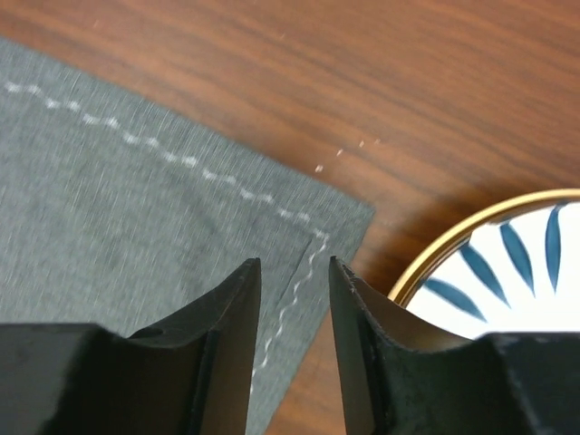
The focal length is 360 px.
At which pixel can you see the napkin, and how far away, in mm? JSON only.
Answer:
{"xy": [136, 209], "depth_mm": 202}

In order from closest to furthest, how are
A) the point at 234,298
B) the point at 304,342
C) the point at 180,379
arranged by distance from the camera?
the point at 180,379 < the point at 234,298 < the point at 304,342

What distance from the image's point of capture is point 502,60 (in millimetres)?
189

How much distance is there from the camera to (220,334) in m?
0.072

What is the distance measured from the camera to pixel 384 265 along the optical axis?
20.8 centimetres

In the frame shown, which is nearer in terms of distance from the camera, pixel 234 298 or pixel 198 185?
pixel 234 298

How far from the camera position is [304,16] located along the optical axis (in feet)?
0.608

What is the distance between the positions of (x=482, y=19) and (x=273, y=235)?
161mm

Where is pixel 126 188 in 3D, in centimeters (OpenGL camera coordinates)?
(-9.6, 2.0, -20.0)

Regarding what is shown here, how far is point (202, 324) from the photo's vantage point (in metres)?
0.080

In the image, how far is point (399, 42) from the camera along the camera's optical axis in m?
0.187

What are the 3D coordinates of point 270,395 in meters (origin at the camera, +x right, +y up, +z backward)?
(-0.017, -0.108, -0.222)

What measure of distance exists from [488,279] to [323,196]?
0.320 feet

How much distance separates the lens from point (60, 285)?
20.9cm

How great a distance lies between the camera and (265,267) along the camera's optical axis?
208mm

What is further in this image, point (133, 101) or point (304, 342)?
point (304, 342)

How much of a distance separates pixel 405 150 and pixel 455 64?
5.2cm
